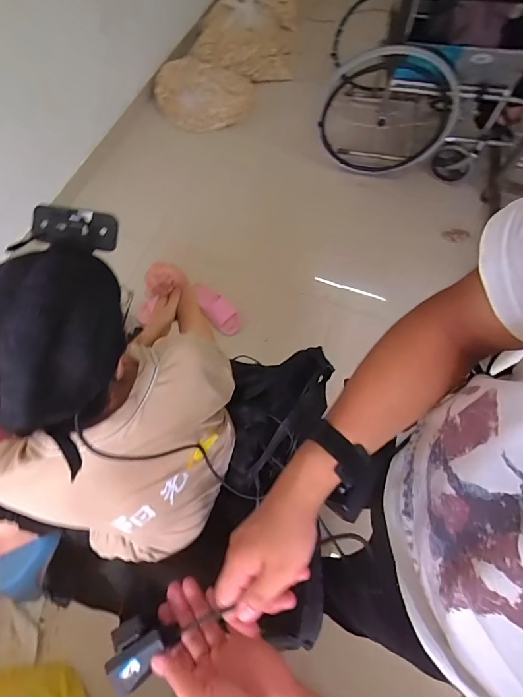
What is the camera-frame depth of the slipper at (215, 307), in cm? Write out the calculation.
Edges: (198, 284), (235, 334)
Physical span parallel to the image plane ≈ 22.5 cm
Span in the image = √((235 - 198)² + (334 - 284)²) = 62 px
Focal length ≈ 410 px
Depth = focal length × physical span / span in the image = 410 × 22.5 / 62 = 148.8 cm
